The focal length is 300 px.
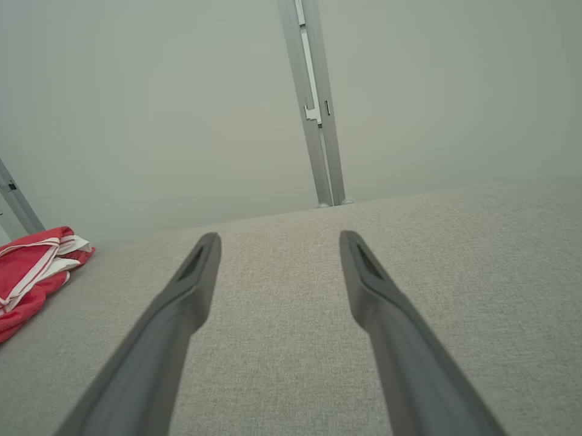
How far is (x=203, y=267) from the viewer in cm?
8.9

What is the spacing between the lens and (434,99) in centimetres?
67.5

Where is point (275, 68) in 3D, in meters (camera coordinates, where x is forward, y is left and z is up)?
(0.684, 0.036, 0.346)

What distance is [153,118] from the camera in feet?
2.512

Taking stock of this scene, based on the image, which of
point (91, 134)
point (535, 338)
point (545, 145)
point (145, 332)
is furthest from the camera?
point (91, 134)

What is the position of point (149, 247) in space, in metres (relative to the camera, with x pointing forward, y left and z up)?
(0.522, 0.255, -0.054)

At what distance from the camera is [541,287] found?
10.83 inches

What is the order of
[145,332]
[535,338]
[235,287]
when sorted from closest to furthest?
1. [145,332]
2. [535,338]
3. [235,287]

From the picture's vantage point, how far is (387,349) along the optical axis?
0.234 feet

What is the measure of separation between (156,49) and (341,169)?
0.543 metres

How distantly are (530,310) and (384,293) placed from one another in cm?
25.4

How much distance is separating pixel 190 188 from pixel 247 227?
1.369 feet

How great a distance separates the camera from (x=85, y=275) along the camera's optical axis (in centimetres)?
47.5

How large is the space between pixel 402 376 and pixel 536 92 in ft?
2.649

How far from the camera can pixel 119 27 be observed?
0.671m

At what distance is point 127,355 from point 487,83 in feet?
2.623

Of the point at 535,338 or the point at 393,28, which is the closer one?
the point at 535,338

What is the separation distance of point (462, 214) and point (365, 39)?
1.470ft

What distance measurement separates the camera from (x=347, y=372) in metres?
0.242

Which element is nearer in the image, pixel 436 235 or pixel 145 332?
pixel 145 332

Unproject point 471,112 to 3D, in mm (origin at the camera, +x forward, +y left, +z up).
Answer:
(676, -395, 232)

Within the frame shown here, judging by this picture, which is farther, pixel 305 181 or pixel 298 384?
pixel 305 181

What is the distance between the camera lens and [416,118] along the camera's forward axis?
2.298 feet
